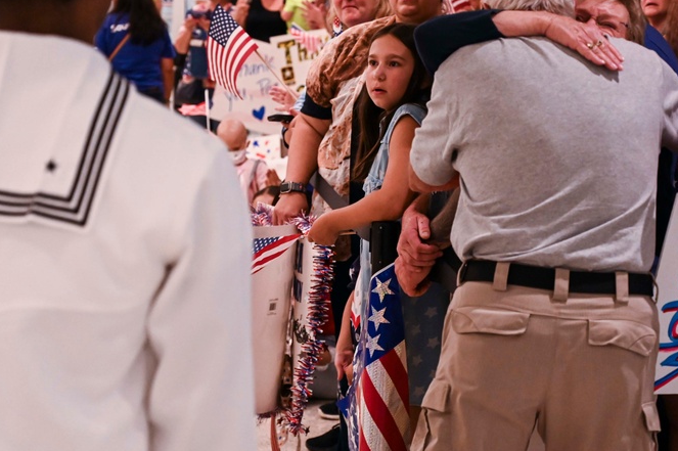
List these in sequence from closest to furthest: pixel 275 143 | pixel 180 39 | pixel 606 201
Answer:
pixel 606 201 < pixel 275 143 < pixel 180 39

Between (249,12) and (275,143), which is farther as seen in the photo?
(249,12)

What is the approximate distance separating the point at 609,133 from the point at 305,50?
313 cm

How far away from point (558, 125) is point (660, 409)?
1.44 meters

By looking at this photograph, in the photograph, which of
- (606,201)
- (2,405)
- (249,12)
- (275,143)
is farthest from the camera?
(249,12)

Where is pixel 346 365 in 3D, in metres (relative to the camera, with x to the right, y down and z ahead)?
(0.02, 0.42, 3.46)

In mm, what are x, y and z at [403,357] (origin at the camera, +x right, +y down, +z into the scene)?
(166, 339, 2970)

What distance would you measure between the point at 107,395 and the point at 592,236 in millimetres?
1421

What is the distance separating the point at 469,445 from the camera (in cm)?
251

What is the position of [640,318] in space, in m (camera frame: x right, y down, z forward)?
(0.65, 0.20, 2.50)

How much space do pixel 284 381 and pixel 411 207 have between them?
2.38 ft

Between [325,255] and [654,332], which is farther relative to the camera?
[325,255]

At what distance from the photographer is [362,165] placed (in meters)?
3.31

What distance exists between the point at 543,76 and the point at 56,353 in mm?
1462

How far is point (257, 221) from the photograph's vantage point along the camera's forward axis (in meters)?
3.70

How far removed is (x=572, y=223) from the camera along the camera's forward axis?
2.43m

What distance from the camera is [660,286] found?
2.78m

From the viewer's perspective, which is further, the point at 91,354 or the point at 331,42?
the point at 331,42

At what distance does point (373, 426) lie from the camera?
298cm

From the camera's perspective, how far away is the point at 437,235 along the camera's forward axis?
2.84 metres

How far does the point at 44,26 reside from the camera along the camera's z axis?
1.27 m

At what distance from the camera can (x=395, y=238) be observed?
9.76 ft

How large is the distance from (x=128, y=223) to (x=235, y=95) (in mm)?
4308
